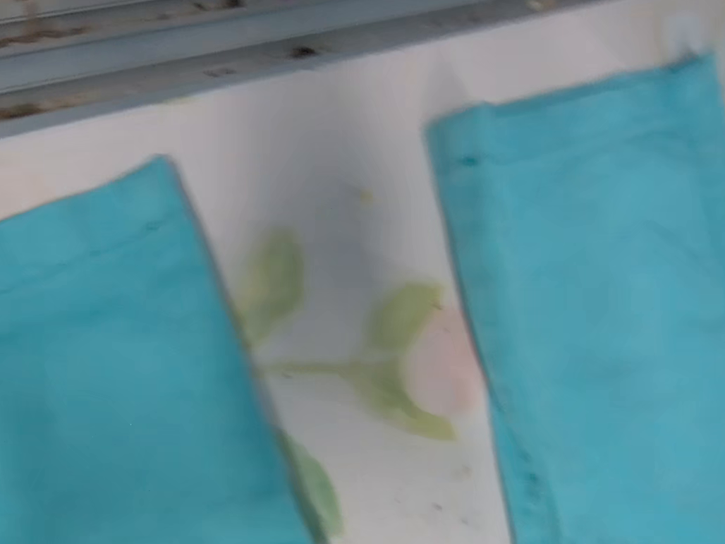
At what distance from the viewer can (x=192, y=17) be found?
0.189m

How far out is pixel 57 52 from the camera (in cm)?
16.0

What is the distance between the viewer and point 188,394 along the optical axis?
14.1 cm

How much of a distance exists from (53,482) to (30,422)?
0.72 inches

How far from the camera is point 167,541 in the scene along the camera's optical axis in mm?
131

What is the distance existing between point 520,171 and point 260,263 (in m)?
0.120

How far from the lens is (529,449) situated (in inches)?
8.29

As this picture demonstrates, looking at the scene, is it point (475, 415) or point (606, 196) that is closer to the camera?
point (475, 415)

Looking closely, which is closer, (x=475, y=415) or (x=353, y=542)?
(x=353, y=542)

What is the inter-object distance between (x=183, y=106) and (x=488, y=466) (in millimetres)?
171

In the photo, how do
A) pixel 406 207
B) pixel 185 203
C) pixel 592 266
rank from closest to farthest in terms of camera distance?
pixel 185 203 < pixel 406 207 < pixel 592 266

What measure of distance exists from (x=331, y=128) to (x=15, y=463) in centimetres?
14.9

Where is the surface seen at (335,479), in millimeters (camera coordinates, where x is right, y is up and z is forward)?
(-10, -69, 165)

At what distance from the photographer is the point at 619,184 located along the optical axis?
0.836ft

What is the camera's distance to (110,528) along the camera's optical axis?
122 millimetres

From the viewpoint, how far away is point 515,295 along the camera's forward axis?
0.711 ft

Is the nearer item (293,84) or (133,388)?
(133,388)

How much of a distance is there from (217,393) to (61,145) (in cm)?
8.8

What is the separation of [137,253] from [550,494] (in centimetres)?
18.8

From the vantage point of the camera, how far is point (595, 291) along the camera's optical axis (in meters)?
0.239

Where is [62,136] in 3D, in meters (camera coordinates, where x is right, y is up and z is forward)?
(-0.092, 0.040, 0.135)

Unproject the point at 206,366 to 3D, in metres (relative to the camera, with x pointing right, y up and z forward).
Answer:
(-0.051, -0.029, 0.146)

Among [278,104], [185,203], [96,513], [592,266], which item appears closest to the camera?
[96,513]
